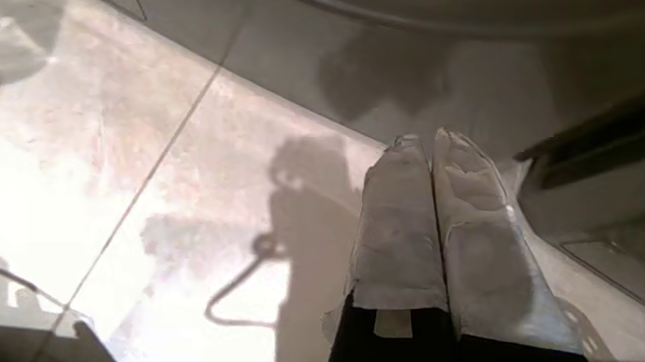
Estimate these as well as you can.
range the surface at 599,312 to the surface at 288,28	0.546 metres.
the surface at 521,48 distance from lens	0.396 metres.
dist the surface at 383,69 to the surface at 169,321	0.389 metres.
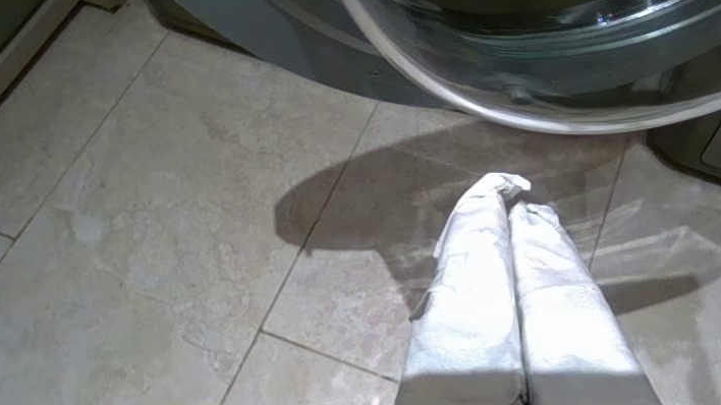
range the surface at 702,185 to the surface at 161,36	0.802 metres.
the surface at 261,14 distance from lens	0.427 metres.
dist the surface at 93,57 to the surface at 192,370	0.517 metres.
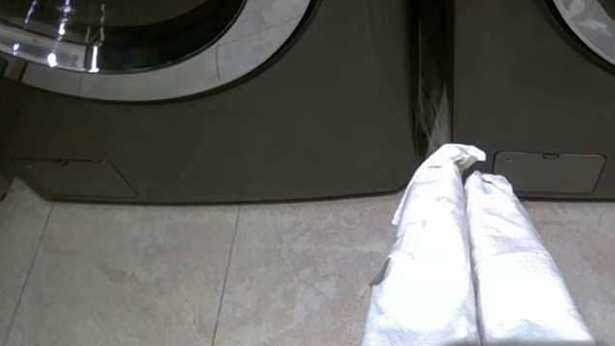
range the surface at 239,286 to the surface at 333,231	0.179 metres.
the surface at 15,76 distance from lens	0.853 metres.
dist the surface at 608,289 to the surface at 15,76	0.880 metres.
